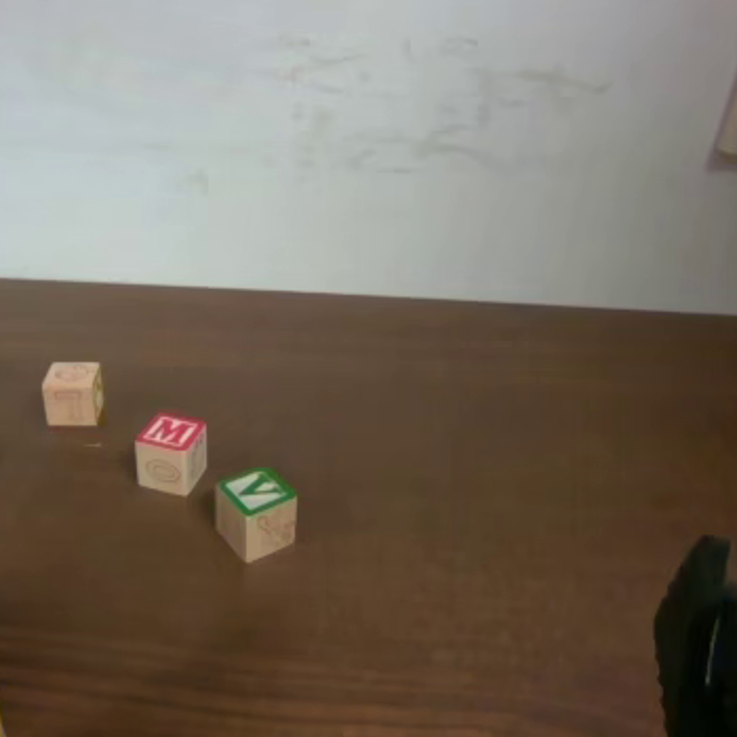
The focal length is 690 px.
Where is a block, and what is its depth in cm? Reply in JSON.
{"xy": [171, 441], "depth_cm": 37.3}
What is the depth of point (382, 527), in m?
0.36
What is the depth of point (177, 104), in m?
0.56
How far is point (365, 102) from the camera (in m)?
0.55
